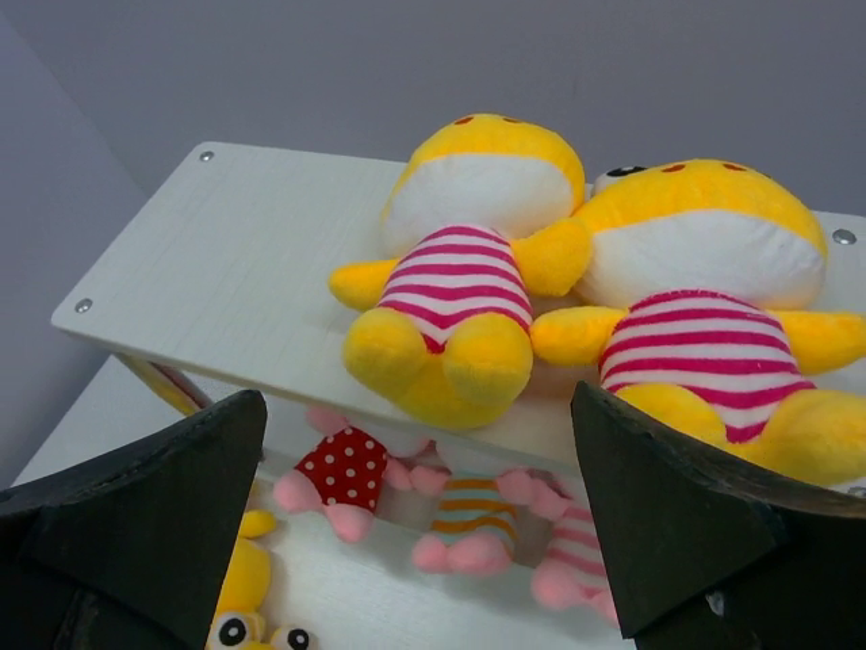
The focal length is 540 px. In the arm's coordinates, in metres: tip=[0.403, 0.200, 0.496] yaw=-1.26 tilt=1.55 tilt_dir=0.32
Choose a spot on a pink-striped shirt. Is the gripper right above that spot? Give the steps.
Pink-striped shirt: at (696, 339)
Where the gripper would land: (463, 536)
Error right in the picture ≈ 0.101 m
Error up in the picture ≈ 0.049 m
Picture right, in the arm's axes = (cos(yaw), sin(yaw)) = (cos(-1.26), sin(-1.26)) = (0.306, -0.952)
Picture up, in the arm's axes = (-sin(yaw), cos(yaw)) = (0.952, 0.306)
Move = error right · picture right + error up · picture up = 0.101 · (0.306, -0.952) + 0.049 · (0.952, 0.306) = (0.078, -0.081) m
New position = tip + move = (0.403, 0.200) + (0.078, -0.081) = (0.481, 0.119) m
Length of the move = √(0.078² + (-0.081)²) = 0.112 m
Lined up (within 0.02 m)? 0.112 ≥ 0.02, so no
